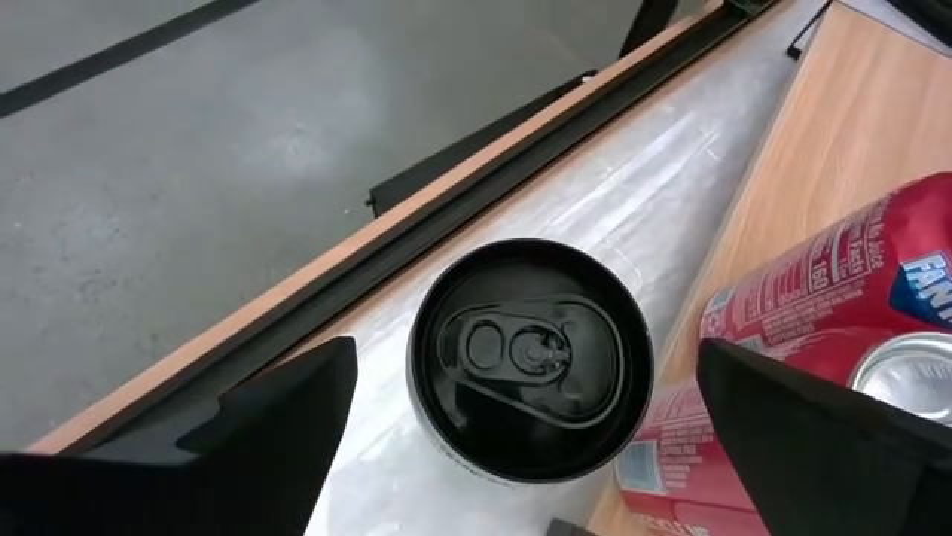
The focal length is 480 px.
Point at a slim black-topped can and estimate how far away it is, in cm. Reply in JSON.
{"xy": [530, 359], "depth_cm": 10.4}
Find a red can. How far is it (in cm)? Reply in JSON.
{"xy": [864, 276], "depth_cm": 13.7}
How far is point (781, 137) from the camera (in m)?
0.283
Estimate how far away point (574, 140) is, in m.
0.304
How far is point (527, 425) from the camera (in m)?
0.100
